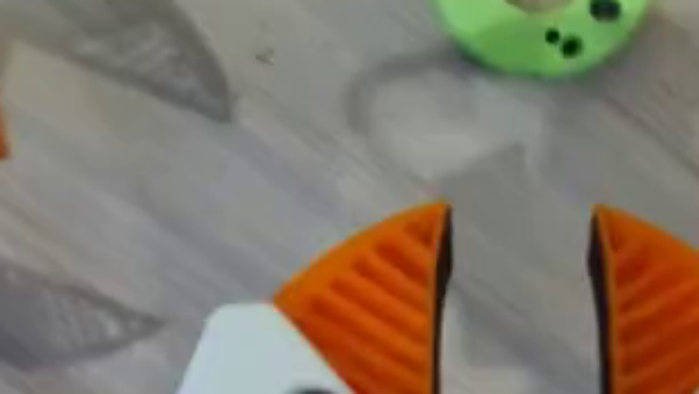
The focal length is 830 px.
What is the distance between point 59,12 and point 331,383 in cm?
28.3

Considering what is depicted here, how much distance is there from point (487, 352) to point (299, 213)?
0.343 ft

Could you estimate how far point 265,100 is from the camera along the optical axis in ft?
1.205

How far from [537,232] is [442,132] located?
6.1 cm

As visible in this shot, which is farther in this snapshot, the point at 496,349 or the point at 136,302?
the point at 136,302

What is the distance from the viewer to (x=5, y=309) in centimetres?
41.2

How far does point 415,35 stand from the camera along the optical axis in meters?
0.349

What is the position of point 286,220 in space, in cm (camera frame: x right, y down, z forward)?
(-2.7, 1.0, 37.7)

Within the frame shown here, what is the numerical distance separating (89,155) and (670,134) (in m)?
0.253

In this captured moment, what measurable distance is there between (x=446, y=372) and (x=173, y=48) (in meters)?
0.186

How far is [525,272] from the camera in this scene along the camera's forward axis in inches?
14.23

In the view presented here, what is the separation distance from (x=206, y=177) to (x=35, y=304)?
10.2 centimetres

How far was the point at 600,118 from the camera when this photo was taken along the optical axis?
1.118ft

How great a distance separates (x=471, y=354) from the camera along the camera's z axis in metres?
0.374

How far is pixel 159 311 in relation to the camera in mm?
398

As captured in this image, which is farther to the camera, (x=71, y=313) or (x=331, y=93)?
(x=71, y=313)

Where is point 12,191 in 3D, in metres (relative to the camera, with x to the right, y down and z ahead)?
(-0.146, -0.003, 0.399)

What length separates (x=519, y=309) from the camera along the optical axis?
36.5 centimetres

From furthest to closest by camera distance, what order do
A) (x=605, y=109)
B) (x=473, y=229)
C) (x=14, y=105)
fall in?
(x=14, y=105)
(x=473, y=229)
(x=605, y=109)

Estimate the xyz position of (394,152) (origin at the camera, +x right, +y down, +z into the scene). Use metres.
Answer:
(0.020, -0.019, 0.361)

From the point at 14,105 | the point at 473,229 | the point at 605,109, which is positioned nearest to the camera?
the point at 605,109

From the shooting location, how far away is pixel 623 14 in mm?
311

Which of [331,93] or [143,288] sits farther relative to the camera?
[143,288]
